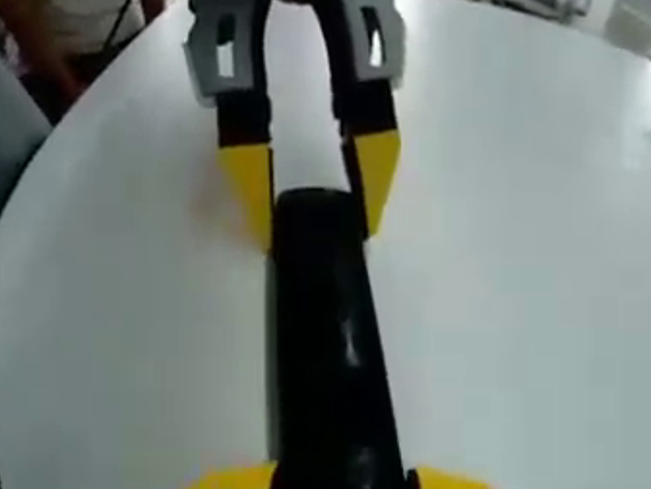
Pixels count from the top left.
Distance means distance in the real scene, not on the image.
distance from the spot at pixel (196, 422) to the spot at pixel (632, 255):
25.3 centimetres
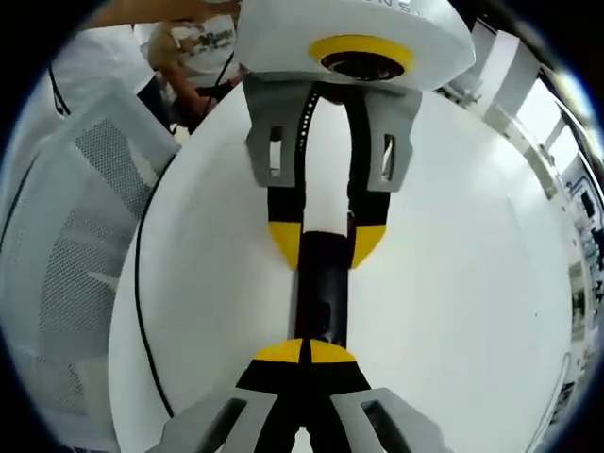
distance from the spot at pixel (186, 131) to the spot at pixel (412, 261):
89.7 centimetres
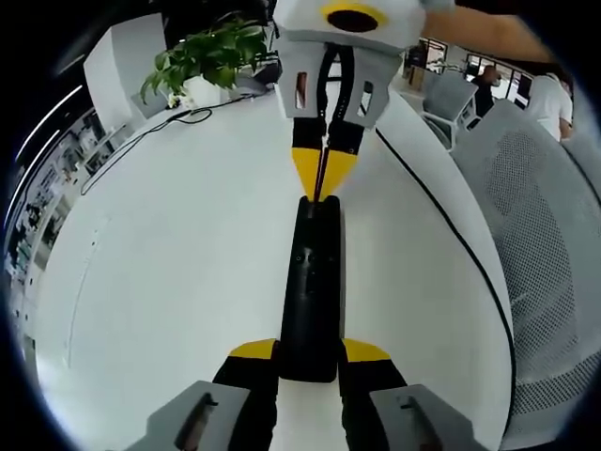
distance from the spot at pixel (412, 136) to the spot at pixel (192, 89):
63.4 centimetres
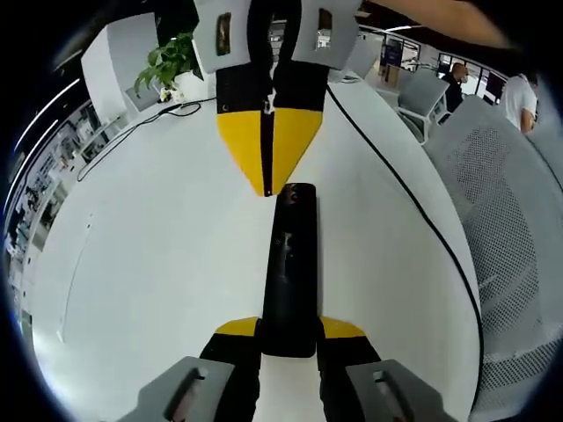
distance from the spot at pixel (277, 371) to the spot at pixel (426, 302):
13.9 centimetres
